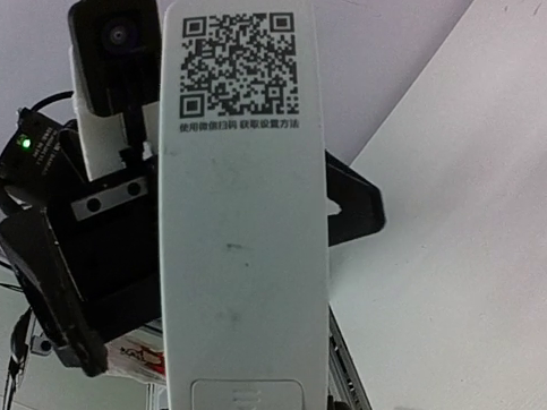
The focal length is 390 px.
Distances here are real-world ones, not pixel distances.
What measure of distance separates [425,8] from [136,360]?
858 millimetres

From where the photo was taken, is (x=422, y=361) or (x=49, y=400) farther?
(x=49, y=400)

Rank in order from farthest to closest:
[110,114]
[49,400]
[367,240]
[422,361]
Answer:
[49,400]
[367,240]
[422,361]
[110,114]

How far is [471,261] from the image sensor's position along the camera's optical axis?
1.203ft

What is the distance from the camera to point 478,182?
404 millimetres

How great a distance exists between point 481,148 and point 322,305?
0.429 meters

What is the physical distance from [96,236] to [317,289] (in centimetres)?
12.3

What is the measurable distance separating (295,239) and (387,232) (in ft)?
1.471

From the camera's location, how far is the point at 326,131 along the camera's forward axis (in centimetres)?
64.1

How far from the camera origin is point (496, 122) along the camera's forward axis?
41.4 cm

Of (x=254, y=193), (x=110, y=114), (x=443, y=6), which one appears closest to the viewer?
(x=254, y=193)

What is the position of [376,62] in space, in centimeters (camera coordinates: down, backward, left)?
(-23.3, -59.6, -17.0)

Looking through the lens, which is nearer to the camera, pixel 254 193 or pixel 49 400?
pixel 254 193

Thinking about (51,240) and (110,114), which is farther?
(110,114)

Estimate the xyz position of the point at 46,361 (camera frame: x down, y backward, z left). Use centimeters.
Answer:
(57.9, -119.7, 84.2)

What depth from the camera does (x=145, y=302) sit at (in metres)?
0.160

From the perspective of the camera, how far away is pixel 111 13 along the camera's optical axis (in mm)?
131

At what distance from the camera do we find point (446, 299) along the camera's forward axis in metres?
0.371

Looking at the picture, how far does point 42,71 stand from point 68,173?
1.381 ft

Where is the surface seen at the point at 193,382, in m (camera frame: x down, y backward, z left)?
(0.037, -0.075, 0.017)

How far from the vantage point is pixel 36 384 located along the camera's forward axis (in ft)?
4.032

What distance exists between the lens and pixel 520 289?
304mm

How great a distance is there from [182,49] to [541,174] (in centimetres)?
38.7
